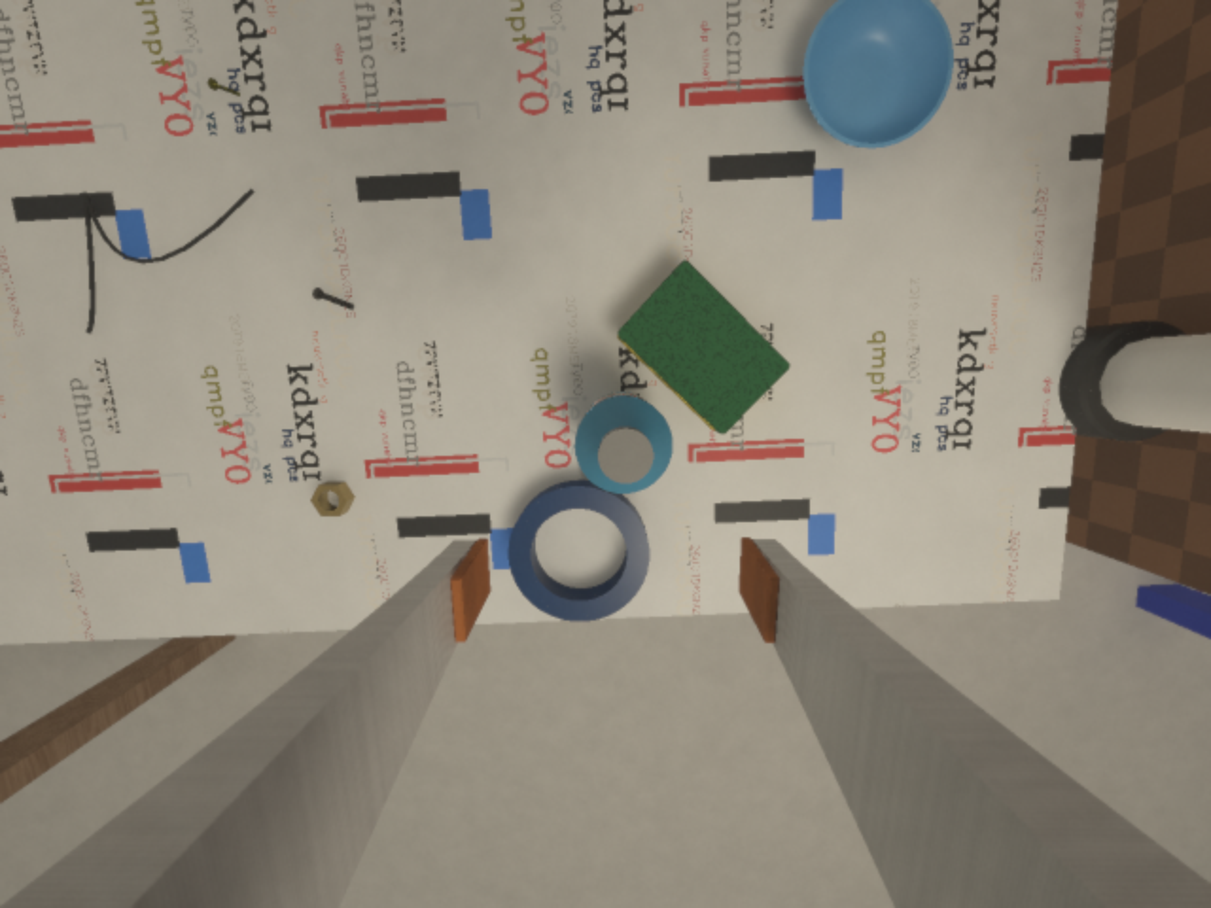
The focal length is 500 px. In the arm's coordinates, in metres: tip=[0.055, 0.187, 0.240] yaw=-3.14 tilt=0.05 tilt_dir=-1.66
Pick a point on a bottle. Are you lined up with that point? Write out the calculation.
Bottle: pixel (623, 445)
Going straight down, the gripper lands at: (612, 465)
Offset right in the picture ≈ 0.006 m
Offset up in the picture ≈ 0.011 m
Picture right, in the arm's axes = (cos(yaw), sin(yaw)) = (cos(-3.14), sin(-3.14)) = (-1.000, -0.002)
Picture up, in the arm's axes = (-sin(yaw), cos(yaw)) = (0.002, -1.000)
Move = offset right × picture right + offset up × picture up = 0.006 × (-1.000, -0.002) + 0.011 × (0.002, -1.000) = (-0.006, -0.011) m
Goal = tip + move = (0.055, 0.187) + (-0.006, -0.011) = (0.049, 0.176) m
Length of the move = √((-0.006)² + (-0.011)²) = 0.013 m
Lined up (within 0.02 m)? 0.013 < 0.02, so yes
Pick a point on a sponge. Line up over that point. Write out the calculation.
Sponge: pixel (702, 349)
Going straight down, the gripper lands at: (612, 465)
Offset right in the picture ≈ 0.064 m
Offset up in the picture ≈ 0.067 m
Picture right, in the arm's axes = (cos(yaw), sin(yaw)) = (cos(-3.14), sin(-3.14)) = (-1.000, -0.002)
Picture up, in the arm's axes = (-sin(yaw), cos(yaw)) = (0.002, -1.000)
Move = offset right × picture right + offset up × picture up = 0.064 × (-1.000, -0.002) + 0.067 × (0.002, -1.000) = (-0.064, -0.067) m
Goal = tip + move = (0.055, 0.187) + (-0.064, -0.067) = (-0.009, 0.120) m
Length of the move = √((-0.064)² + (-0.067)²) = 0.093 m
Already lined up (within 0.02 m)? 0.093 ≥ 0.02, so no
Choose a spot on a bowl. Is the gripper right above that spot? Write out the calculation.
Bowl: pixel (878, 69)
Going straight down, the gripper lands at: (612, 465)
Offset right in the picture ≈ 0.190 m
Offset up in the picture ≈ 0.263 m
Picture right, in the arm's axes = (cos(yaw), sin(yaw)) = (cos(-3.14), sin(-3.14)) = (-1.000, -0.002)
Picture up, in the arm's axes = (-sin(yaw), cos(yaw)) = (0.002, -1.000)
Move = offset right × picture right + offset up × picture up = 0.190 × (-1.000, -0.002) + 0.263 × (0.002, -1.000) = (-0.189, -0.263) m
Goal = tip + move = (0.055, 0.187) + (-0.189, -0.263) = (-0.134, -0.076) m
Length of the move = √((-0.189)² + (-0.263)²) = 0.324 m
Lined up (within 0.02 m)? 0.324 ≥ 0.02, so no
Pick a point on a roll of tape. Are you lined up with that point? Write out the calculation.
Roll of tape: pixel (564, 594)
Going straight down, the gripper lands at: (612, 465)
Offset right in the picture ≈ -0.038 m
Offset up in the picture ≈ -0.127 m
Picture right, in the arm's axes = (cos(yaw), sin(yaw)) = (cos(-3.14), sin(-3.14)) = (-1.000, -0.002)
Picture up, in the arm's axes = (-sin(yaw), cos(yaw)) = (0.002, -1.000)
Move = offset right × picture right + offset up × picture up = -0.038 × (-1.000, -0.002) + (-0.127) × (0.002, -1.000) = (0.038, 0.127) m
Goal = tip + move = (0.055, 0.187) + (0.038, 0.127) = (0.093, 0.314) m
Length of the move = √(0.038² + 0.127²) = 0.133 m
Lined up (within 0.02 m)? 0.133 ≥ 0.02, so no
